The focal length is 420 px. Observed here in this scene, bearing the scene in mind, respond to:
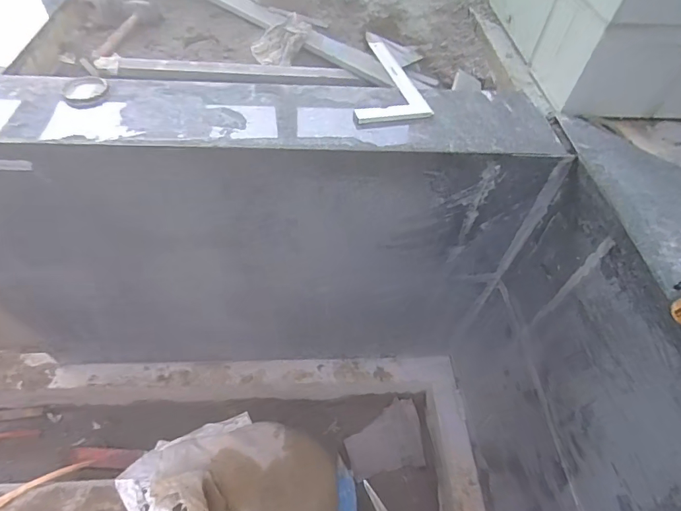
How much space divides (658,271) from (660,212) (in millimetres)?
167

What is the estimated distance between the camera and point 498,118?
2.976ft

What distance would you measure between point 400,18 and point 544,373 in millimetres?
1197

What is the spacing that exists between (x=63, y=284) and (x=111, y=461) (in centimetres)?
70.6

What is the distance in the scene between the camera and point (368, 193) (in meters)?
0.921

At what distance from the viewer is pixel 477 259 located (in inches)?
44.64

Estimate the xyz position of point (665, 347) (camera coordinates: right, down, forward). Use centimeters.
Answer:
(50.0, 14.2, 64.1)

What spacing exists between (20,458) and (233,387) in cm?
88.3

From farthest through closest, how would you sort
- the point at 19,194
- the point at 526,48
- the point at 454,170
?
the point at 526,48 > the point at 19,194 > the point at 454,170

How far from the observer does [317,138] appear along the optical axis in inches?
32.17

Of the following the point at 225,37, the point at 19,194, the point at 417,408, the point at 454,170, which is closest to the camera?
the point at 454,170

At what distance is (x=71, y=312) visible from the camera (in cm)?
137.9

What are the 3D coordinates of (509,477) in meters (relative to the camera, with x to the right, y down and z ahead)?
(0.471, 0.621, 1.164)

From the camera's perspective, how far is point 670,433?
2.098ft

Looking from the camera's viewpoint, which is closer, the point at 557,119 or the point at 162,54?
the point at 557,119

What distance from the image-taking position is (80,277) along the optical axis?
129.2 cm

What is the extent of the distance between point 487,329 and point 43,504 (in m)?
1.523

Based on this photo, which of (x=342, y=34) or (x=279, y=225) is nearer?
(x=279, y=225)

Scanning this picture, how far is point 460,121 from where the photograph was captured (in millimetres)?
890

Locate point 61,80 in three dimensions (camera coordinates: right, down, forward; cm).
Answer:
(-60.9, -38.3, 90.9)

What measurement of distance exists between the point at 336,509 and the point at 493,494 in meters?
0.478

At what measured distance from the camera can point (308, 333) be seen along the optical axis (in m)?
1.494

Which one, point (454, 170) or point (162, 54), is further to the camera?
point (162, 54)
